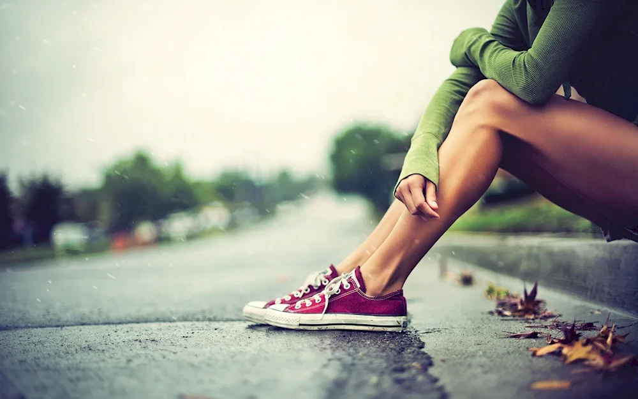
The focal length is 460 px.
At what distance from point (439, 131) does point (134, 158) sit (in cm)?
4087

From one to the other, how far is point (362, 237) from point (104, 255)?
965cm

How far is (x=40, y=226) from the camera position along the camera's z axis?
24922 mm

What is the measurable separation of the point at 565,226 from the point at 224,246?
1293cm

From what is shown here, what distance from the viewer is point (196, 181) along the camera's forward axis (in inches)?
2292

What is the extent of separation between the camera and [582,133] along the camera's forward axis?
145cm

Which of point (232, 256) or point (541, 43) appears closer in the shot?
point (541, 43)

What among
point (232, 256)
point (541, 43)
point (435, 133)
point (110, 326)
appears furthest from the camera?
point (232, 256)

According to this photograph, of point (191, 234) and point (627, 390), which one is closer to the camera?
point (627, 390)

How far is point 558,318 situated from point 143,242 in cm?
2629

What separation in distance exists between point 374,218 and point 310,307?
136 feet

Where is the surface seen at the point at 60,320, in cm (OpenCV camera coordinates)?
(-124, 58, 221)

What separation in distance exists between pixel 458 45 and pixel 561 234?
2942 mm

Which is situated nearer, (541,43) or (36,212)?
(541,43)

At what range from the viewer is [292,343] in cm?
153

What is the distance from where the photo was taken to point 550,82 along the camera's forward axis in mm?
1421

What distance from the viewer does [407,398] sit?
0.98m

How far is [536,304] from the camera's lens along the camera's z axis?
228cm

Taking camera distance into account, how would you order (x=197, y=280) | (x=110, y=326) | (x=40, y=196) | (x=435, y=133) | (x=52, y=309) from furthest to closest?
(x=40, y=196) > (x=197, y=280) > (x=52, y=309) > (x=110, y=326) > (x=435, y=133)

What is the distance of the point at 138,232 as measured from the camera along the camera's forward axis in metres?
35.1

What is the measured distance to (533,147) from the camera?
1.56 m

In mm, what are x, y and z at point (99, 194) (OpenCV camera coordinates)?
(-18711, -435, 39344)

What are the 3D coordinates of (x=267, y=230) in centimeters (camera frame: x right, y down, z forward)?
(-422, 257, 3797)
